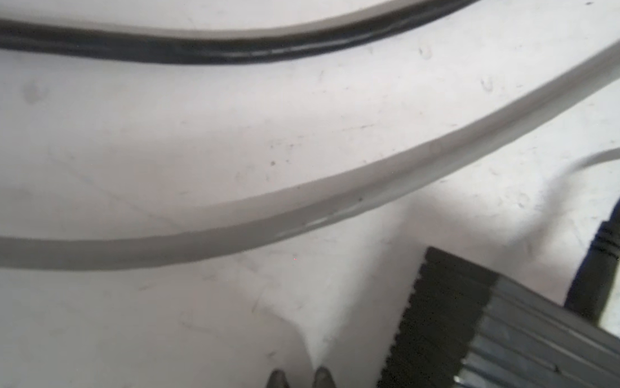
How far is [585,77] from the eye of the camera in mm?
118

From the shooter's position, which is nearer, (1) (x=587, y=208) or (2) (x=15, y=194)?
(2) (x=15, y=194)

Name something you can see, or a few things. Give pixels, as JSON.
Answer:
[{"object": "black cable", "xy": [170, 44]}, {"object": "grey cable", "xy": [287, 215]}]

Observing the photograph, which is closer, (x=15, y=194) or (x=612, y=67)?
(x=15, y=194)

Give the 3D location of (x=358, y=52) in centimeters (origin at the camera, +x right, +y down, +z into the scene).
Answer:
(1.3, -3.6, 10.2)

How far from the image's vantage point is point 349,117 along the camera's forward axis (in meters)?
0.10

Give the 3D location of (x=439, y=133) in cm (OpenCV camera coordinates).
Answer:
(3.7, -1.6, 10.8)

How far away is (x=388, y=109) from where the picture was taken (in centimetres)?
10.4

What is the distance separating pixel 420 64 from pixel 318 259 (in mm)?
58

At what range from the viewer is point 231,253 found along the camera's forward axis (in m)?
0.10

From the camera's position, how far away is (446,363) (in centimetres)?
8.5

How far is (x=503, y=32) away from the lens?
0.366 feet

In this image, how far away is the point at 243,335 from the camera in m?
0.10

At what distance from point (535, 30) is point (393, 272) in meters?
0.08

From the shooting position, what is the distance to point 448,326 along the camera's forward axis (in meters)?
0.09
